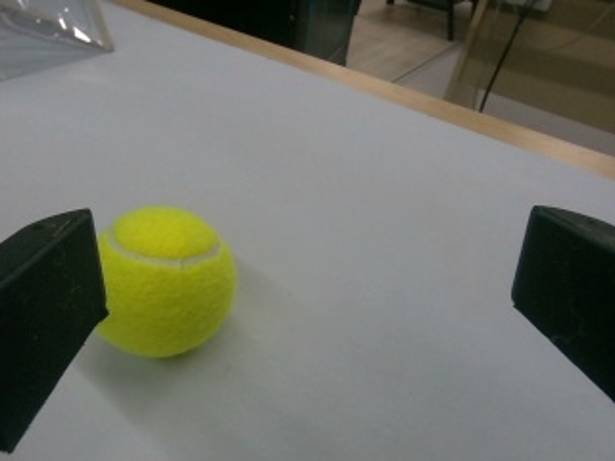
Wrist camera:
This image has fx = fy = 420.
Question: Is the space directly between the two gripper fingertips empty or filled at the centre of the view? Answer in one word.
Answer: Empty

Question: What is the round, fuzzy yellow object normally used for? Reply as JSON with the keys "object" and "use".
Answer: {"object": "tennis ball", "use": "playing tennis"}

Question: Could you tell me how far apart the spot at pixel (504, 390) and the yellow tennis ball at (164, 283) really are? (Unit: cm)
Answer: 16.1

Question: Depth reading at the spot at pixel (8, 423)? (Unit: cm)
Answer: 5.8

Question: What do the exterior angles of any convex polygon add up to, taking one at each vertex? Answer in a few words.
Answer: 360 degrees

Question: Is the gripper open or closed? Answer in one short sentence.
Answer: The gripper is open.

